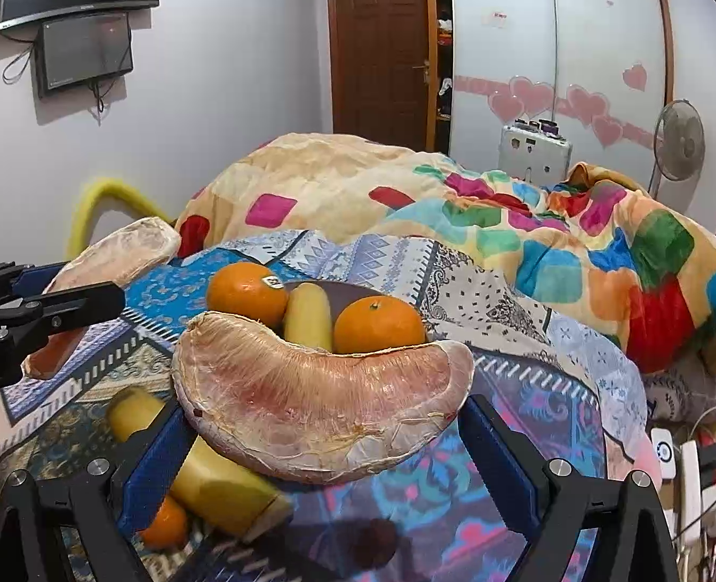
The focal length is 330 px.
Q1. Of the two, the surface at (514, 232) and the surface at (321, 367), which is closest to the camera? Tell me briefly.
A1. Looks like the surface at (321, 367).

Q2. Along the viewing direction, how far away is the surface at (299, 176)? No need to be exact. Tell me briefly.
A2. The surface at (299, 176) sits about 0.68m away.

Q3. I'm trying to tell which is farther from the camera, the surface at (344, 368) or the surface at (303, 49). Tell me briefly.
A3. The surface at (303, 49) is more distant.

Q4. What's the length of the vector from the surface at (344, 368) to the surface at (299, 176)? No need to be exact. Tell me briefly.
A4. That's roughly 0.65m.

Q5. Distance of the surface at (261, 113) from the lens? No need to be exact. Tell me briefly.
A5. 1.83m.

